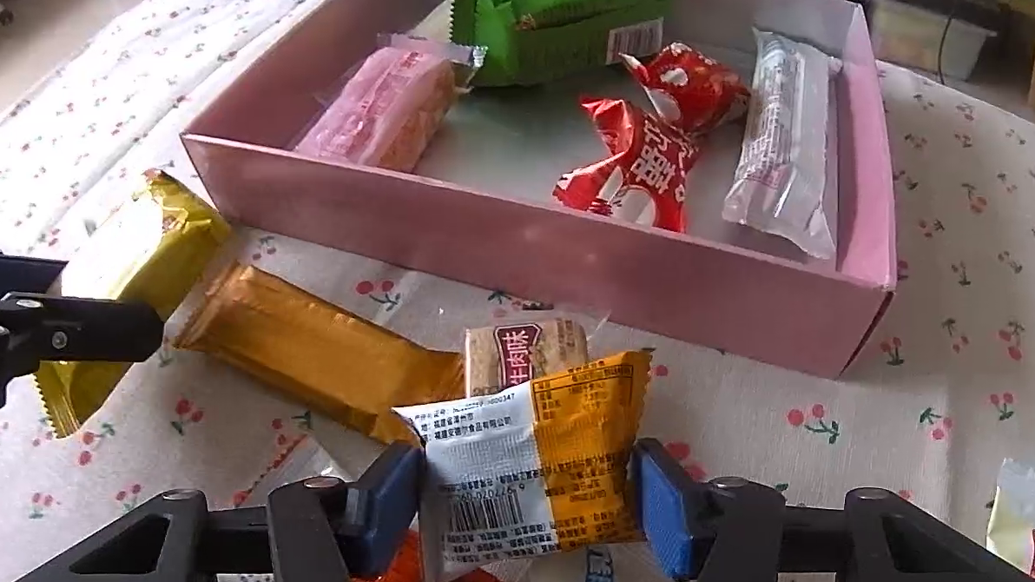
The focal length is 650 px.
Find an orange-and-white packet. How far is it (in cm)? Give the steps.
Location: (526, 467)
Opposite edges: (516, 386), (556, 551)
Size in pixels = √((556 - 516)² + (551 - 386)²) = 170 px
True size ≈ 3.6 cm
Distance from the camera = focal length · true size / size in pixels = 650 · 3.6 / 170 = 13.8 cm
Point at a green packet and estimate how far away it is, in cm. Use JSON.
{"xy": [550, 21], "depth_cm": 25.8}
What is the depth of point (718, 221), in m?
0.240
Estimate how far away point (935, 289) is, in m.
0.212
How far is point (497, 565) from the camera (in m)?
0.147
